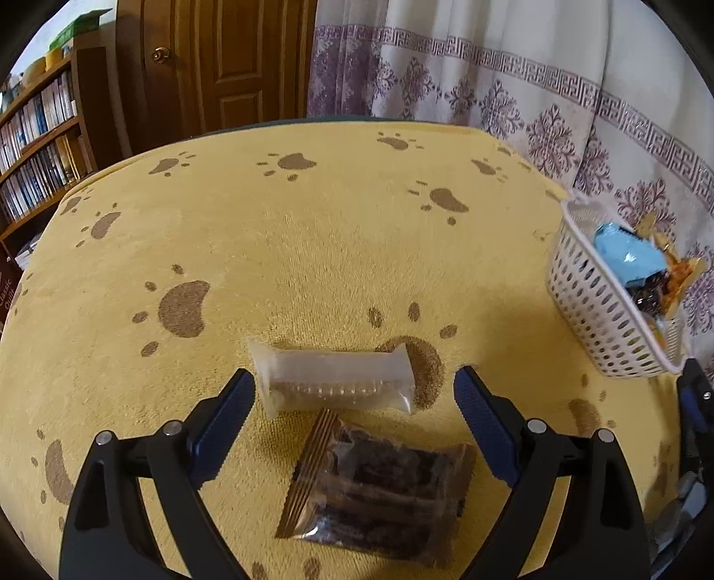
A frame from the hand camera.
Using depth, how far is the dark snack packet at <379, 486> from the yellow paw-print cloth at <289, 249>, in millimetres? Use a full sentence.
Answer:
Between the dark snack packet at <379, 486> and the yellow paw-print cloth at <289, 249>, the distance is 157mm.
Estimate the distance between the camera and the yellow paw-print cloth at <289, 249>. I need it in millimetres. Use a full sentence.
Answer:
Looking through the camera, the yellow paw-print cloth at <289, 249> is about 189mm away.
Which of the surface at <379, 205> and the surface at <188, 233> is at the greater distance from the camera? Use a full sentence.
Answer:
Between the surface at <379, 205> and the surface at <188, 233>, the greater distance from the camera belongs to the surface at <379, 205>.
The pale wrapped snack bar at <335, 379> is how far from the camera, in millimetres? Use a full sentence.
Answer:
The depth of the pale wrapped snack bar at <335, 379> is 121mm.
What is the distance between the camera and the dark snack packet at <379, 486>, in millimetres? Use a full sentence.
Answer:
In this image, the depth of the dark snack packet at <379, 486> is roughly 93mm.
